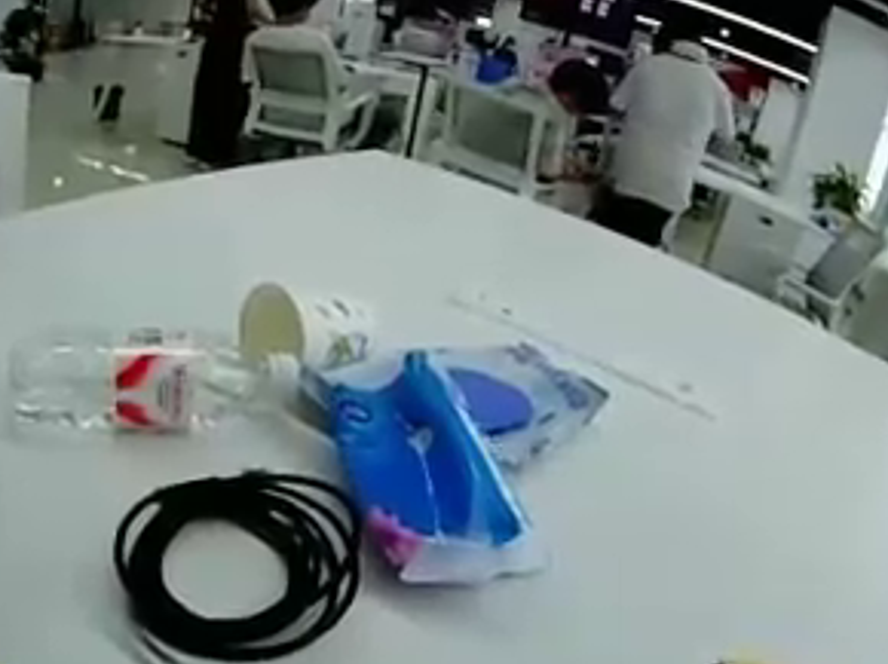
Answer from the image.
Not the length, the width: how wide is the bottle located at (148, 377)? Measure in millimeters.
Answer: 58
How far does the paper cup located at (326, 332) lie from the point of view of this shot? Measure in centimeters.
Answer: 42.6
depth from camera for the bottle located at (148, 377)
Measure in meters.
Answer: 0.358
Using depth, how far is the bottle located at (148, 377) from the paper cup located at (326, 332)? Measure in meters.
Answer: 0.124
